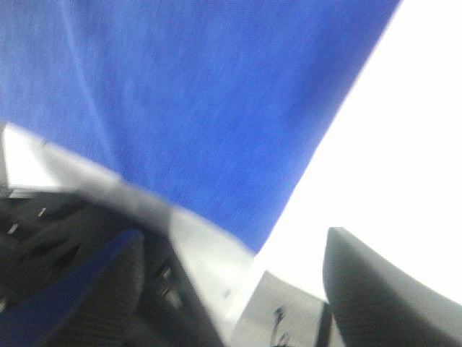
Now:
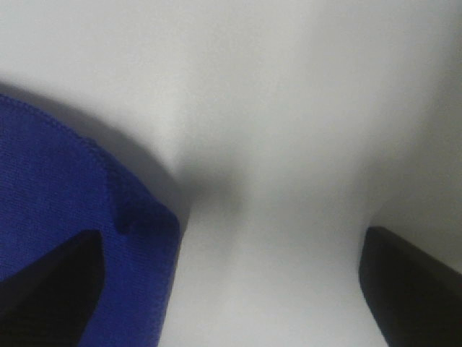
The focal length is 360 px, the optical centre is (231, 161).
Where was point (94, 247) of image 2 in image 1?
on the gripper
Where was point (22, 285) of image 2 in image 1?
on the gripper
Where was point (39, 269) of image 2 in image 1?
on the gripper
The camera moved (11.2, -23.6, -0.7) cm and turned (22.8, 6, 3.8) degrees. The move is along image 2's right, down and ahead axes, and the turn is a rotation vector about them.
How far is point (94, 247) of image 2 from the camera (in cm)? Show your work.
Same point in image 1: it moves with the camera, so can't triangulate
Depth by eye ≈ 11.2 cm
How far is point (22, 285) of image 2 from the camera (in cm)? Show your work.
Same point in image 1: it moves with the camera, so can't triangulate
Depth by eye ≈ 8.2 cm
